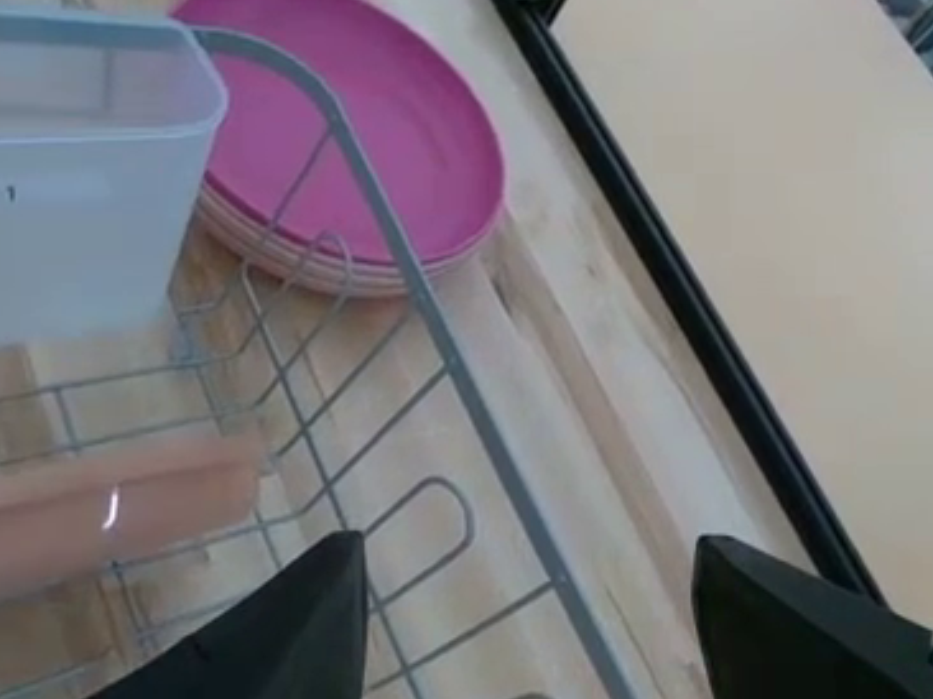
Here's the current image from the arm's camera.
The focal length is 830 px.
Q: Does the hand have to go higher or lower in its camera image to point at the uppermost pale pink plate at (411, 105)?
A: Up.
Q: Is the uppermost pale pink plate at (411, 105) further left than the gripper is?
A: Yes.
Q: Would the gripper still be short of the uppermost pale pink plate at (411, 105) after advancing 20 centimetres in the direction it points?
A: Yes.
